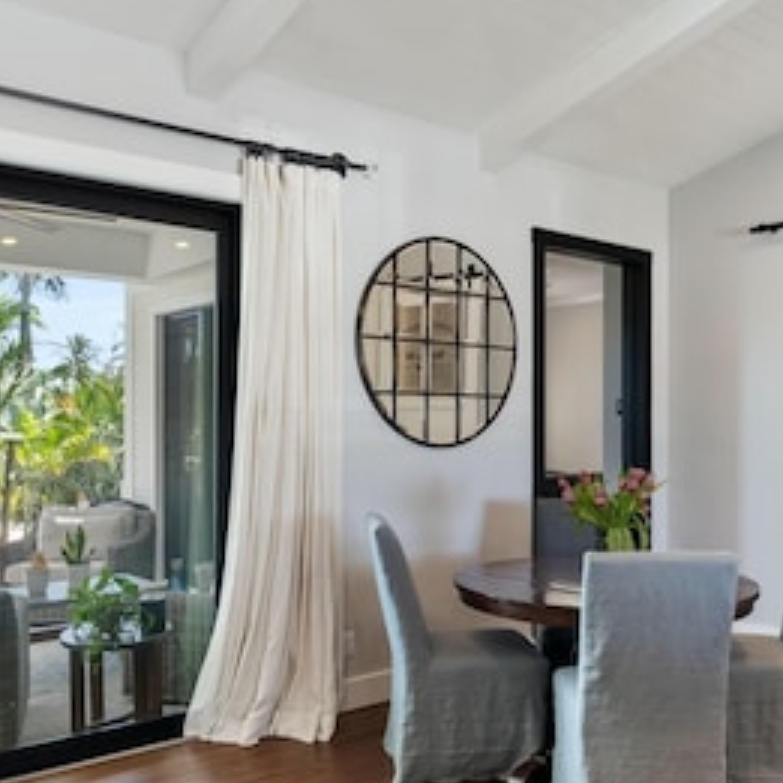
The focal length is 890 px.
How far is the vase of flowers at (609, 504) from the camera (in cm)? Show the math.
Opposite edges: (558, 483), (660, 484)
Actual size ~ 35.2 cm
Size in the image = sqrt((660 - 558)**2 + (484 - 483)**2) = 102 px
Distance from the camera = focal length * actual size / size in the image = 890 * 35.2 / 102 = 307.1 cm
